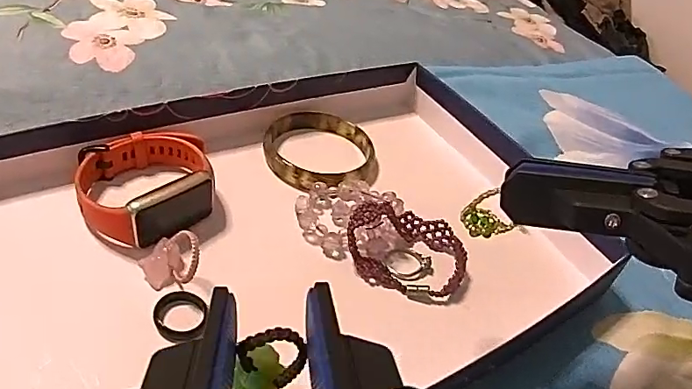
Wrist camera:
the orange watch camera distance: 23.3 cm
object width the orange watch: 6.1 cm
